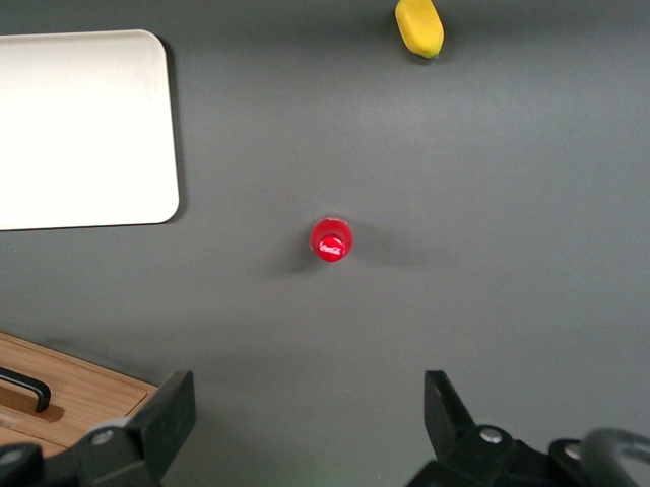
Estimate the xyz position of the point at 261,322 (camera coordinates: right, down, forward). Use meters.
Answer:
(-0.103, 0.118, 0.593)

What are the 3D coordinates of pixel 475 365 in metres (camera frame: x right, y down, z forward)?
(0.228, 0.190, 0.607)

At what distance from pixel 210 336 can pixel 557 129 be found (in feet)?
1.957

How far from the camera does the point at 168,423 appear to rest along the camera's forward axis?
0.383 ft

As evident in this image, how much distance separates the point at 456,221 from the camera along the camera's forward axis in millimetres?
577

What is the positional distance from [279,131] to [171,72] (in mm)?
171

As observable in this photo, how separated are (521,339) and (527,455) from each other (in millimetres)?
572

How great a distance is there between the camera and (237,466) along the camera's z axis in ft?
2.052

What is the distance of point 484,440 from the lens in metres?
0.092

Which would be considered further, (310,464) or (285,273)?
(310,464)

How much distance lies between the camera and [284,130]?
55.6 cm

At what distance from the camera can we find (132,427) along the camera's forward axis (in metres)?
0.106

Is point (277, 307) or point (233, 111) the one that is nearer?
point (233, 111)

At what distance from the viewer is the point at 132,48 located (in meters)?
0.538

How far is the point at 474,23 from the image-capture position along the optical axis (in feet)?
1.773

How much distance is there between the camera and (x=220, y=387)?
1.989ft

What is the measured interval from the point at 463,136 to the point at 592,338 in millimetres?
374

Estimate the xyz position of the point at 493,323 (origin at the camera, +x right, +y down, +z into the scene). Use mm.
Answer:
(251, 122, 598)

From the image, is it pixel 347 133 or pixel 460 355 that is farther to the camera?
pixel 460 355

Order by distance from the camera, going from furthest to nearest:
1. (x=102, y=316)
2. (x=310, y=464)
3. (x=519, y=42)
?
(x=310, y=464)
(x=102, y=316)
(x=519, y=42)

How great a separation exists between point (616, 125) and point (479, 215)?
23.5 centimetres

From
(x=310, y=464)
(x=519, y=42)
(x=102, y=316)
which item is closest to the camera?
(x=519, y=42)

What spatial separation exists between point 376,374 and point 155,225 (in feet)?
1.319
